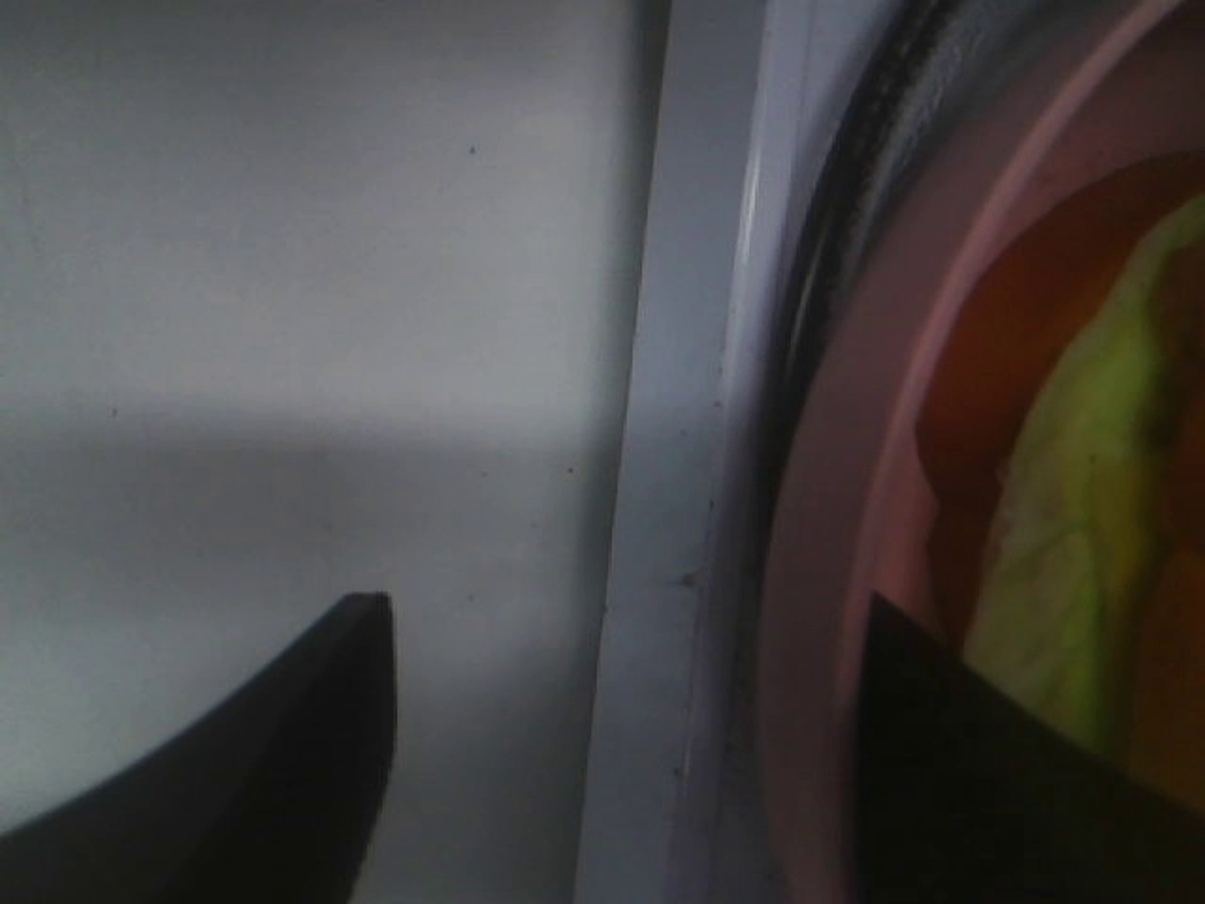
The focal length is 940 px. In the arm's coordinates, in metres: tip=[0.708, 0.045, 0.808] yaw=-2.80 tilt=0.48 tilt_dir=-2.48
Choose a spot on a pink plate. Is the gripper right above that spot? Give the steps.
Pink plate: at (842, 567)
Going straight down, the gripper lands at: (446, 516)
Gap right in the image ≈ 0.024 m
Gap up in the image ≈ 0.015 m, ignoring height (the point only appears below the landing spot because of the viewpoint)
Image right, in the arm's axes = (cos(yaw), sin(yaw)) = (cos(-2.80), sin(-2.80)) = (-0.942, -0.335)
Image up, in the arm's axes = (-sin(yaw), cos(yaw)) = (0.335, -0.942)
Move = gap right × image right + gap up × image up = 0.024 × (-0.942, -0.335) + 0.015 × (0.335, -0.942) = (-0.018, -0.022) m
Goal = tip + move = (0.708, 0.045) + (-0.018, -0.022) = (0.690, 0.023) m
Length of the move = √((-0.018)² + (-0.022)²) = 0.028 m
Lined up (within 0.02 m)? 0.028 ≥ 0.02, so no
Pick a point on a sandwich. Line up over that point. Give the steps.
Sandwich: at (1077, 567)
Going straight down, the gripper lands at: (446, 516)
Gap right in the image ≈ 0.068 m
Gap up in the image ≈ 0.007 m, ignoring height (the point only appears below the landing spot because of the viewpoint)
Image right, in the arm's axes = (cos(yaw), sin(yaw)) = (cos(-2.80), sin(-2.80)) = (-0.942, -0.335)
Image up, in the arm's axes = (-sin(yaw), cos(yaw)) = (0.335, -0.942)
Move = gap right × image right + gap up × image up = 0.068 × (-0.942, -0.335) + 0.007 × (0.335, -0.942) = (-0.062, -0.029) m
Goal = tip + move = (0.708, 0.045) + (-0.062, -0.029) = (0.646, 0.016) m
Length of the move = √((-0.062)² + (-0.029)²) = 0.068 m
Lined up to begin with (within 0.02 m)? 0.068 ≥ 0.02, so no
